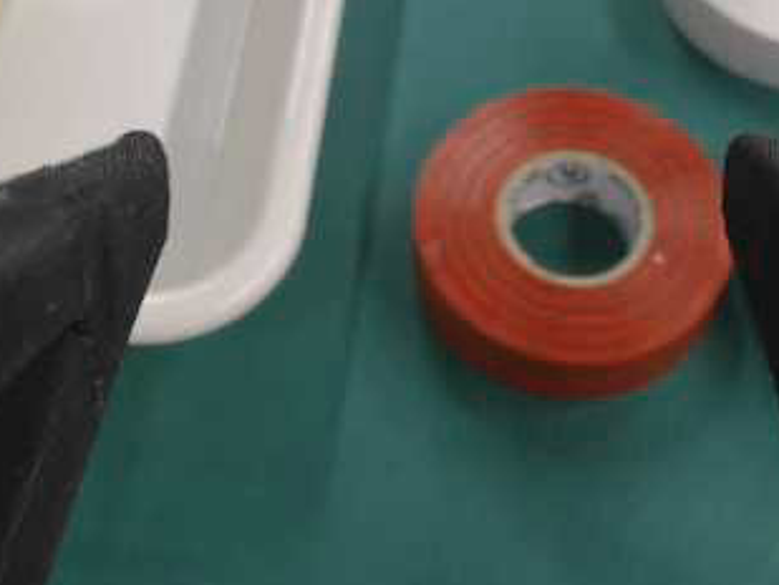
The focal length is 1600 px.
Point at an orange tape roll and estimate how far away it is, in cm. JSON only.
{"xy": [543, 331], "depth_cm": 34.9}
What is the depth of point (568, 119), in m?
0.383
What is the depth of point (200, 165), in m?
0.391
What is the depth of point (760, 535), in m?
0.346
